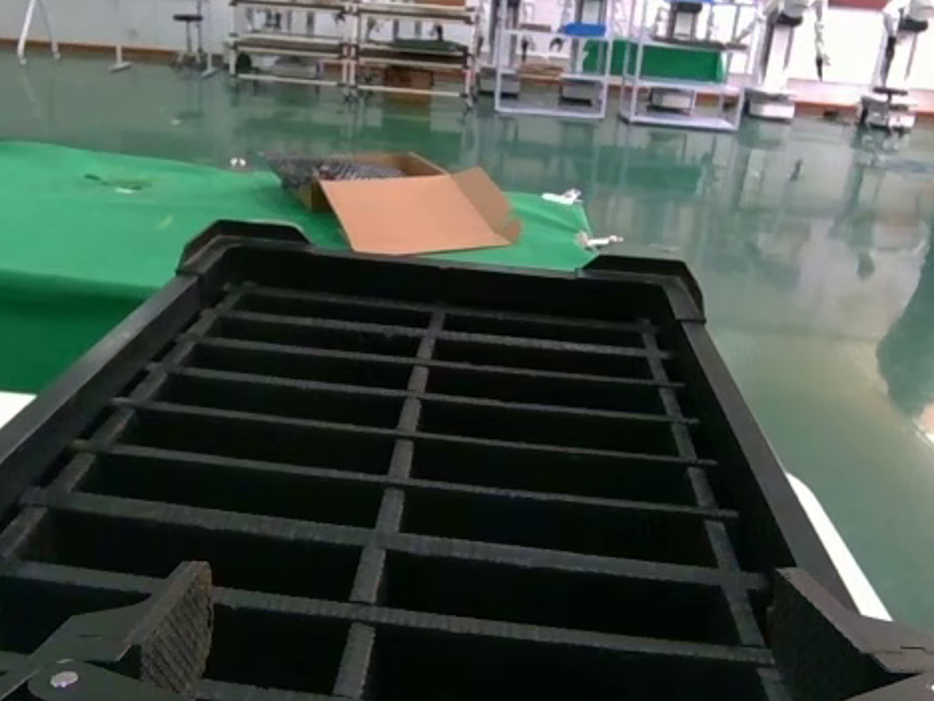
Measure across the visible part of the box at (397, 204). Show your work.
Physical span ~ 31.5 cm
Edges: (306, 204), (507, 204)
Span in pixels = 507 - 306 = 201 px
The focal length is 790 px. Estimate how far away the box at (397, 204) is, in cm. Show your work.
Depth = focal length * physical span / span in pixels = 790 * 31.5 / 201 = 123.8 cm
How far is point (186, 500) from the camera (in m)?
0.351
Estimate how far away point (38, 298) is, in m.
0.917
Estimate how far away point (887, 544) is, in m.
1.837
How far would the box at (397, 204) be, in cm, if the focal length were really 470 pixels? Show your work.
Depth = focal length * physical span / span in pixels = 470 * 31.5 / 201 = 73.7 cm
